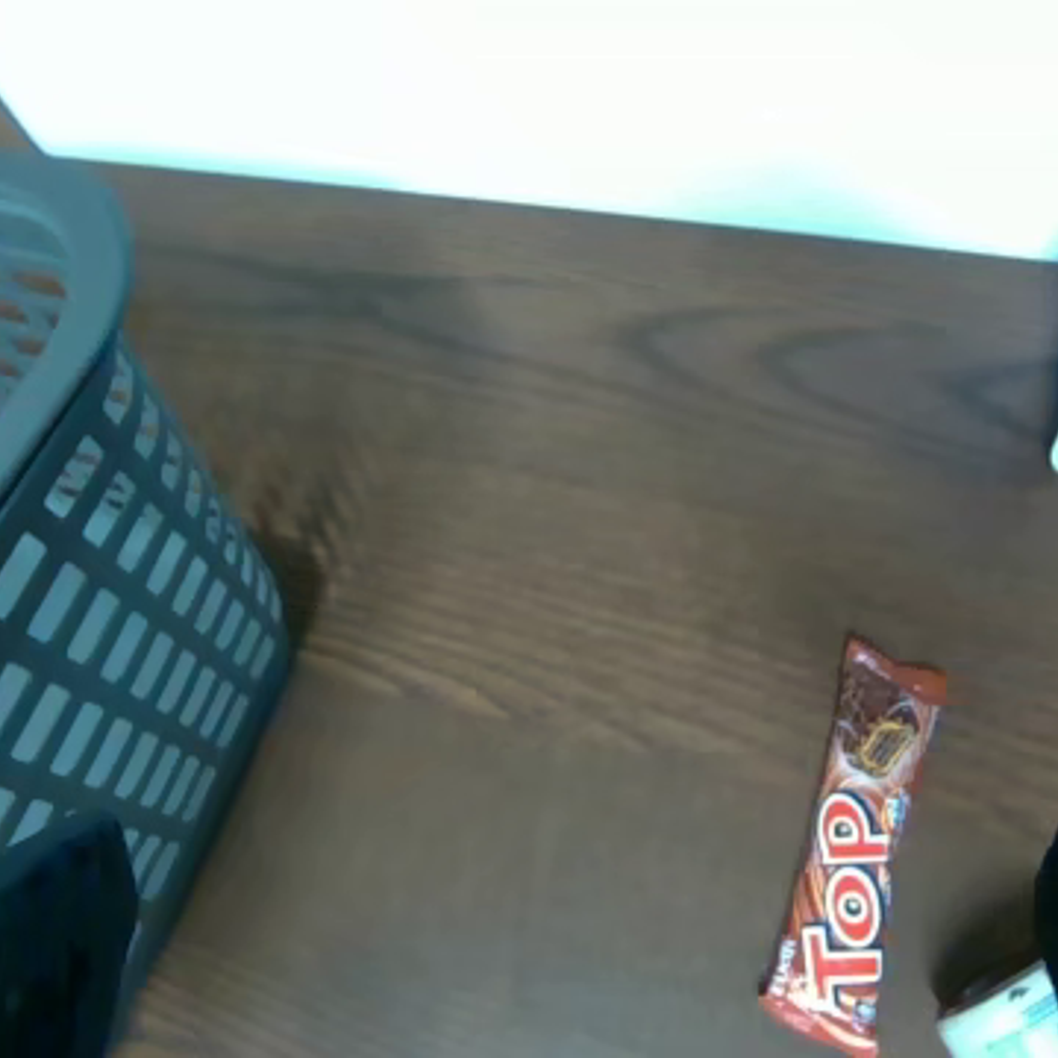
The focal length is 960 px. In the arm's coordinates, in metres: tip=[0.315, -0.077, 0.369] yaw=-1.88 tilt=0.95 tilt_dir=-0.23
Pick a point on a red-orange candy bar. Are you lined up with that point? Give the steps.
Red-orange candy bar: pixel (827, 959)
Where the gripper would land if it went straight down: (652, 1000)
Gap right in the picture ≈ 0.077 m
Gap up in the picture ≈ 0.016 m
Picture right, in the arm's axes = (cos(yaw), sin(yaw)) = (cos(-1.88), sin(-1.88)) = (-0.304, -0.953)
Picture up, in the arm's axes = (-sin(yaw), cos(yaw)) = (0.953, -0.304)
Move = gap right × picture right + gap up × picture up = 0.077 × (-0.304, -0.953) + 0.016 × (0.953, -0.304) = (-0.008, -0.078) m
New position = tip + move = (0.315, -0.077) + (-0.008, -0.078) = (0.307, -0.155) m
Length of the move = √((-0.008)² + (-0.078)²) = 0.078 m
Lined up (within 0.02 m)? 0.078 ≥ 0.02, so no
